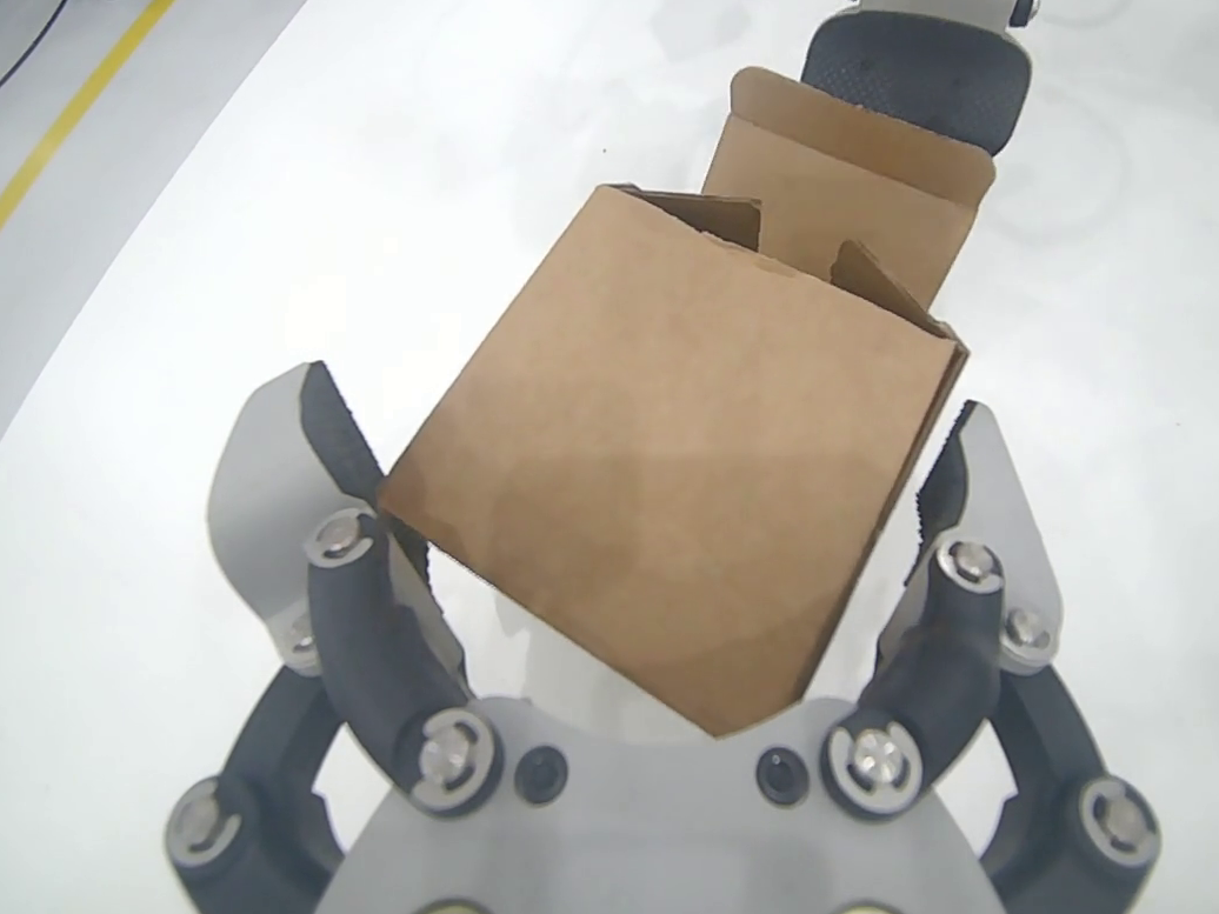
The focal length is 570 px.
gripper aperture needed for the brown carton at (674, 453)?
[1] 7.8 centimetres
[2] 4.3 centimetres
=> [1] 7.8 centimetres
